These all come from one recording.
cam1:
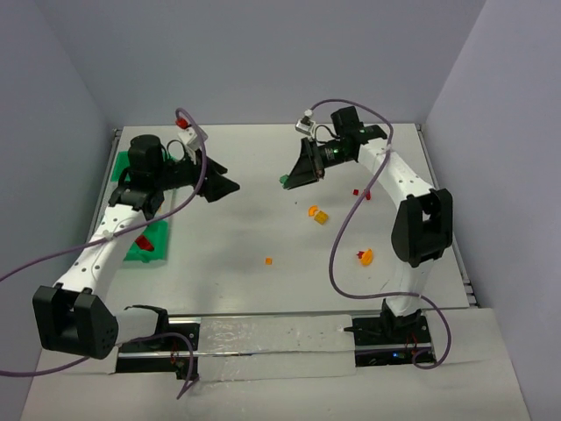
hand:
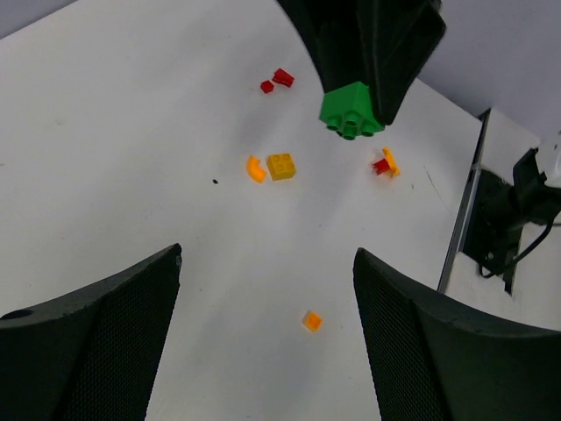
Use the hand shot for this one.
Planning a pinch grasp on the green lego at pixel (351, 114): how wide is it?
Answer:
~3.1 cm
